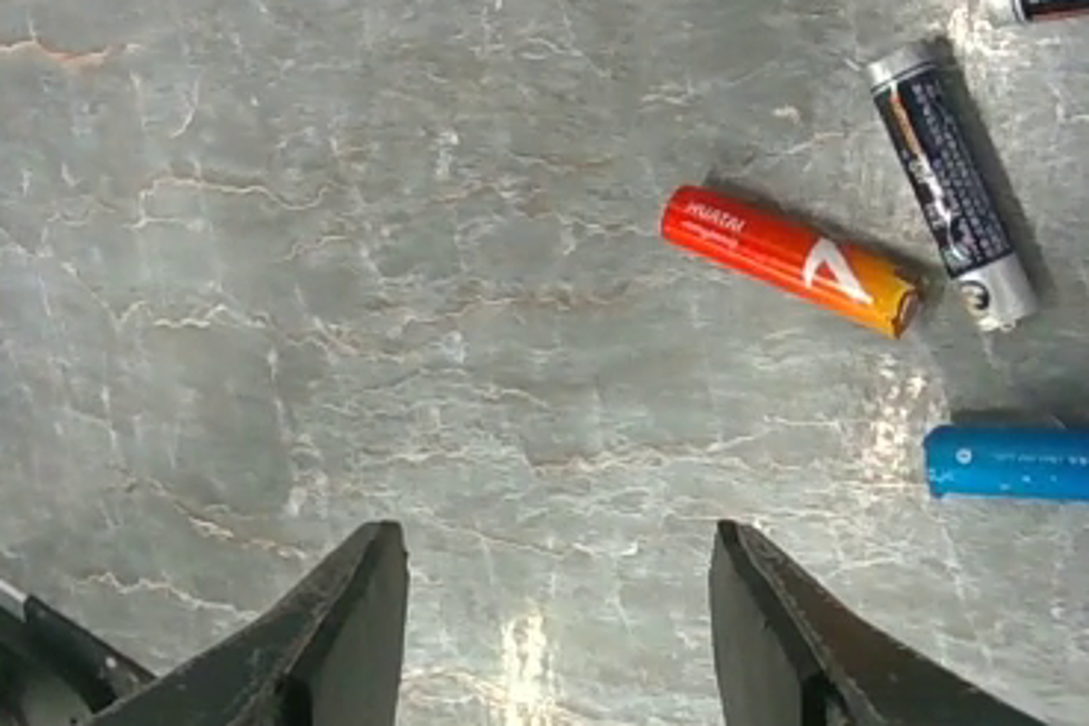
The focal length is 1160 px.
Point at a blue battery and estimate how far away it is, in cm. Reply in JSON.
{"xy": [1084, 464], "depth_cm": 16.2}
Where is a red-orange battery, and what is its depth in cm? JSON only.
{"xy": [789, 261], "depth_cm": 17.9}
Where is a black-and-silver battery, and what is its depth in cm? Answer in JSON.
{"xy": [931, 131], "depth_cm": 16.1}
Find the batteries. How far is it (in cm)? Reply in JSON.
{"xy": [951, 219], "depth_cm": 16.3}
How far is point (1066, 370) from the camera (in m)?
0.17
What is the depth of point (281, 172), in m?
0.26
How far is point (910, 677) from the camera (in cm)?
9.5
